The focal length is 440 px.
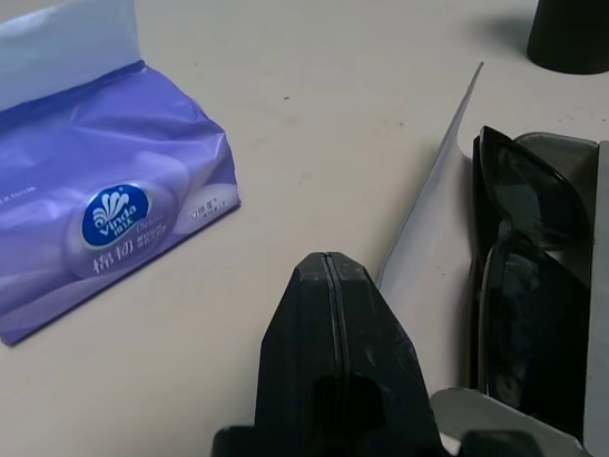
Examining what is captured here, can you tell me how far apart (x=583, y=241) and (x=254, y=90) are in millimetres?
221

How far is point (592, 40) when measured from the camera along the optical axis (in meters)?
0.28

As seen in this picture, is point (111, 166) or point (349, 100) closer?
point (111, 166)

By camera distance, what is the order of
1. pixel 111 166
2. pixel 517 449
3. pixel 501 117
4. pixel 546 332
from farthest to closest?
pixel 501 117 > pixel 111 166 > pixel 546 332 > pixel 517 449

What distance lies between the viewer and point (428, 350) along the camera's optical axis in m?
0.16

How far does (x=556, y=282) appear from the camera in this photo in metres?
0.15

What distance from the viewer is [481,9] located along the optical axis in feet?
1.30

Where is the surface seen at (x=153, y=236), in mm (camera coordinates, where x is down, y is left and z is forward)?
(3, 64, 182)

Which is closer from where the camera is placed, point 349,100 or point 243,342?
point 243,342

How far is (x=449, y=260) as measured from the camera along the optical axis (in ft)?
0.61

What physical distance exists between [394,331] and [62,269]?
131 millimetres

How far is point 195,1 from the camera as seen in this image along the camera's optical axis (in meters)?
0.46

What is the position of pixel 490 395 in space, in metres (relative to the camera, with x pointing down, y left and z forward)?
(0.048, -0.053, 0.128)

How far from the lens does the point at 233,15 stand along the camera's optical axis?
42.1cm

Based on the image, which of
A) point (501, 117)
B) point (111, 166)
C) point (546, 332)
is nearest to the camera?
point (546, 332)

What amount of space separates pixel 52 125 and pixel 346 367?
0.16 metres

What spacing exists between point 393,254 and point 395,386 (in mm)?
123

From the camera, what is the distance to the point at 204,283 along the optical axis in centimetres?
18.5

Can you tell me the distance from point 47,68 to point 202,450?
0.14m

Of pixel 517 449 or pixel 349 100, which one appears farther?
pixel 349 100

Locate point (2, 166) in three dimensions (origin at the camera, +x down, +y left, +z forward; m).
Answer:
(-0.022, 0.109, 0.152)

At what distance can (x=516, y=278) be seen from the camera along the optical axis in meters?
0.15
